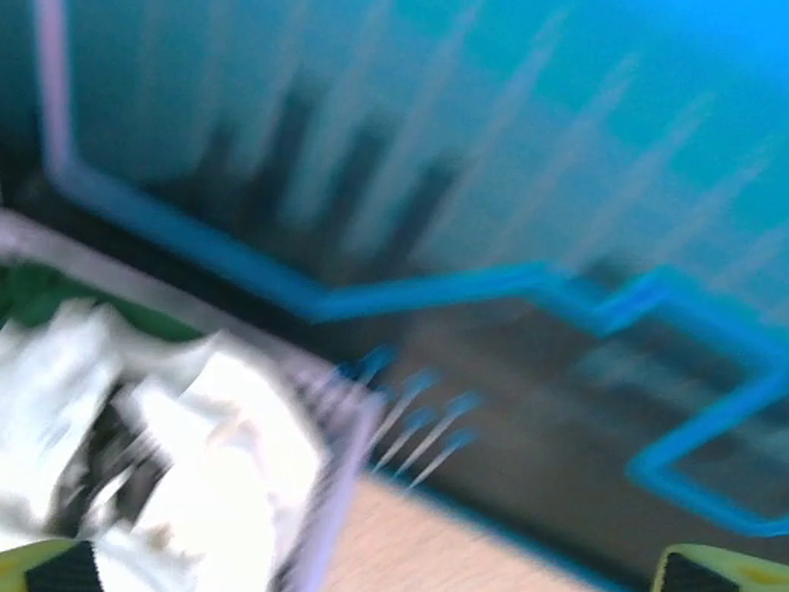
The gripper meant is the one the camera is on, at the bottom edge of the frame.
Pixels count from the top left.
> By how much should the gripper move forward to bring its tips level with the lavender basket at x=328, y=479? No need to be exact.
28 cm
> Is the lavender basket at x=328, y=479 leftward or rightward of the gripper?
left
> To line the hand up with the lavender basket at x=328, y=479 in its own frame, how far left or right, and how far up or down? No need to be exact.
left by 3 cm and down by 21 cm
